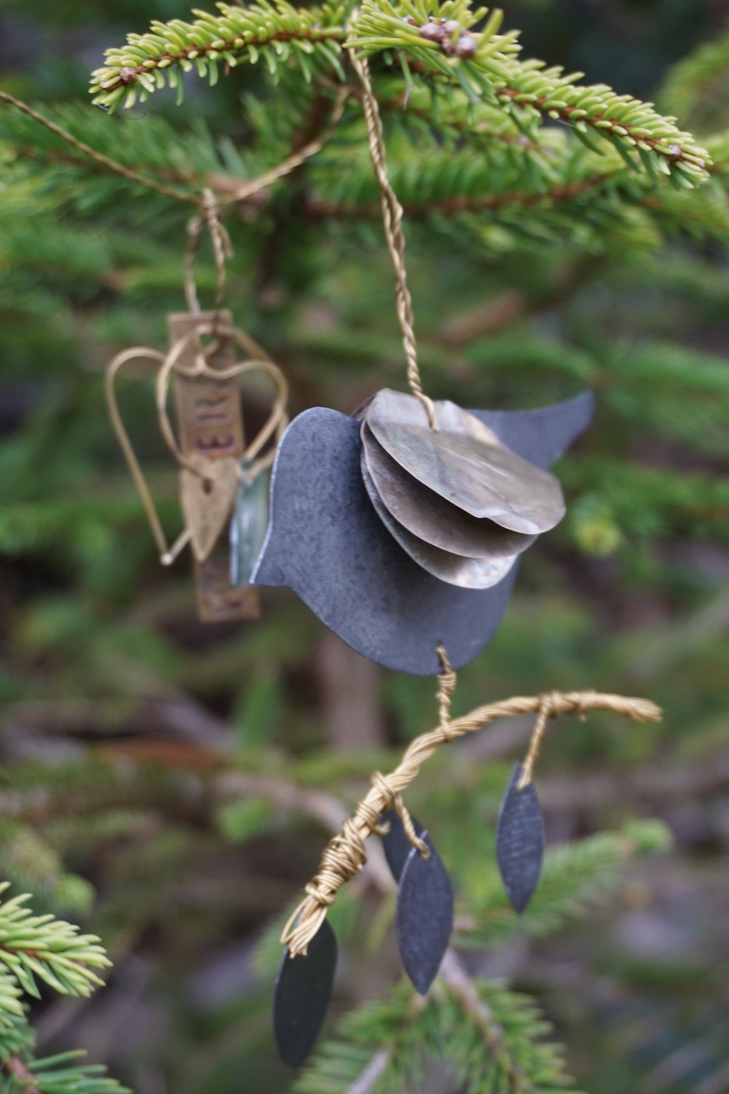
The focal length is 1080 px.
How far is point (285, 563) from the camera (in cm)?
24.2
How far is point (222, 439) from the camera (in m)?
0.304
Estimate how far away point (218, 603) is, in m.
0.306
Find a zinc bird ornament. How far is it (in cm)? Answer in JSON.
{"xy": [413, 501], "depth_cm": 24.7}
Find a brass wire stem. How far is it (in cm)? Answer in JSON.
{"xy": [402, 777], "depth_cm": 25.5}
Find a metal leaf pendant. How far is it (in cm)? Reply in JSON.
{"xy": [423, 915], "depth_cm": 26.1}
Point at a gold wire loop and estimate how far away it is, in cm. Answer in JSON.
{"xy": [391, 230], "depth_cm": 27.0}
